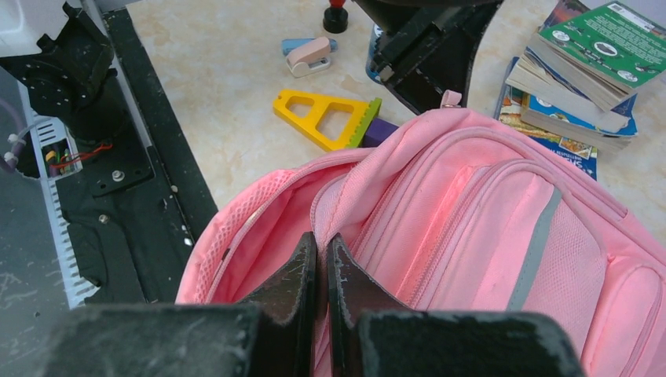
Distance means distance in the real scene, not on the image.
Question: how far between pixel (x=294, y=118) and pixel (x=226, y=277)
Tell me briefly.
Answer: I get 307 mm.

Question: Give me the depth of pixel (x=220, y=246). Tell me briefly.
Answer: Estimated at 174 mm.

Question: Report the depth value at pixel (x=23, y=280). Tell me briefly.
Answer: I'd estimate 344 mm.

